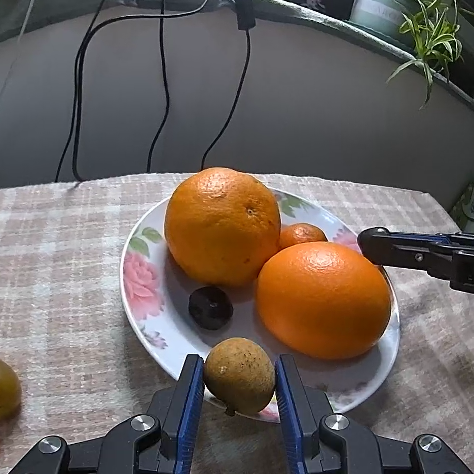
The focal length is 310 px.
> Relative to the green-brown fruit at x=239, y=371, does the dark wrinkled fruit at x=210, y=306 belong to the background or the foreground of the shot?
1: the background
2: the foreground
1
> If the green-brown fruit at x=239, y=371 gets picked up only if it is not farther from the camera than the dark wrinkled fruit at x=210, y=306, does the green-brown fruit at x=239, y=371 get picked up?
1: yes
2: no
1
